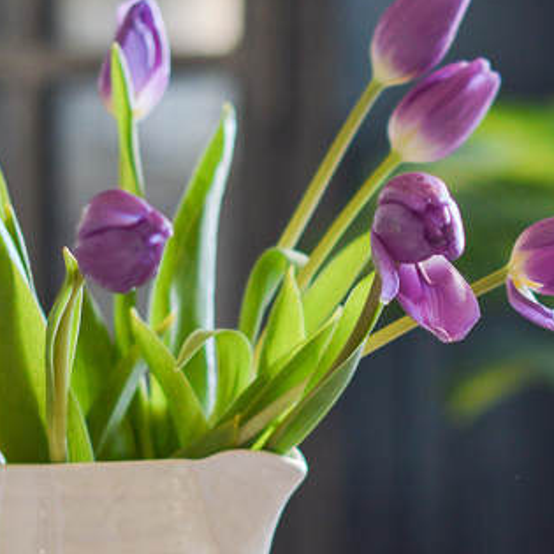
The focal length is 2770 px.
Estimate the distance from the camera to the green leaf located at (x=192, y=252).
Estimated at 107.3 centimeters.
